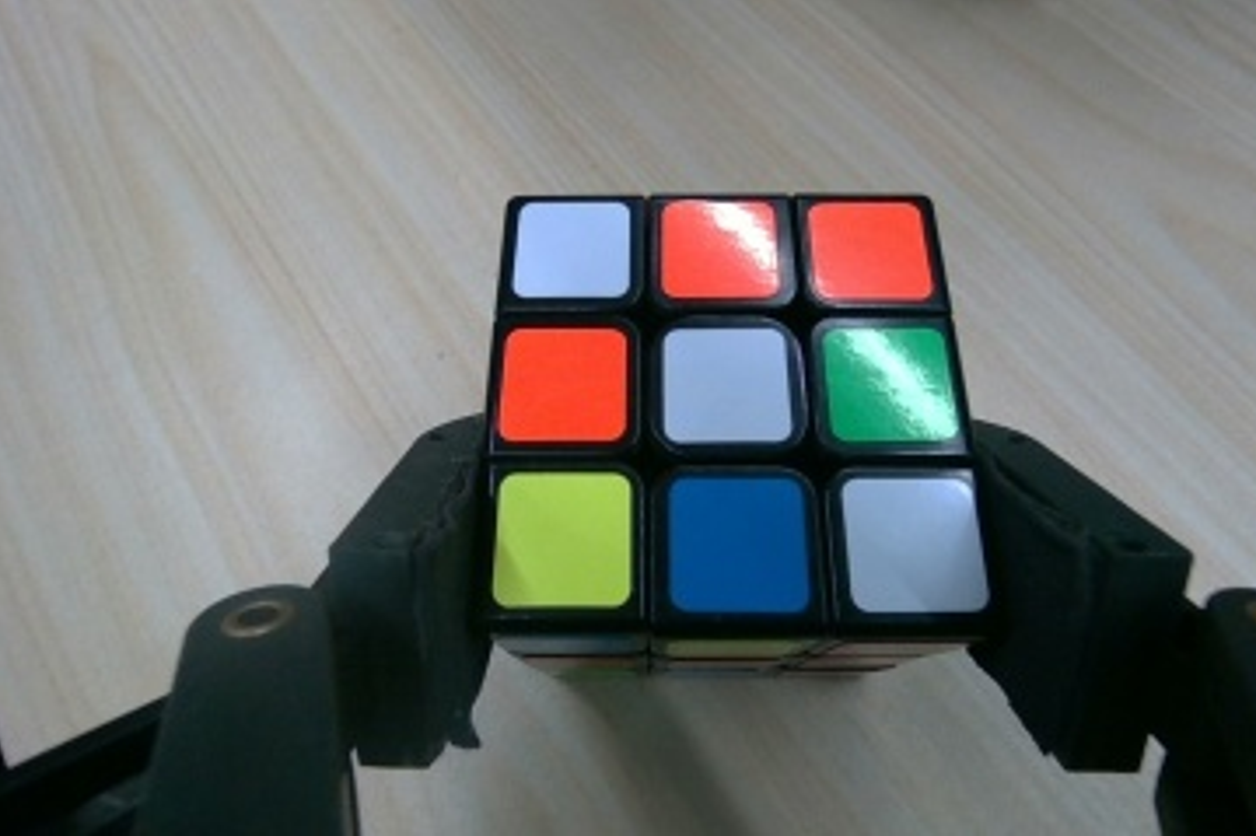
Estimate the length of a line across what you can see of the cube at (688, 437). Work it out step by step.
Real size ≈ 5.1 cm
Edges: (491, 437), (970, 437)
Size in the image = 970 − 491 = 479 px
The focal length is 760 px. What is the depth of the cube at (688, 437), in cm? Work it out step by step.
Depth = focal length × real size ÷ size in the image = 760 × 5.1 ÷ 479 = 8.1 cm
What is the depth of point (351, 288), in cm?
16.0
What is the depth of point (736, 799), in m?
0.121
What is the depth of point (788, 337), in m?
0.084
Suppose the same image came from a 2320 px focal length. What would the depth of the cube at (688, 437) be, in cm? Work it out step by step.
Depth = focal length × real size ÷ size in the image = 2320 × 5.1 ÷ 479 = 24.7 cm
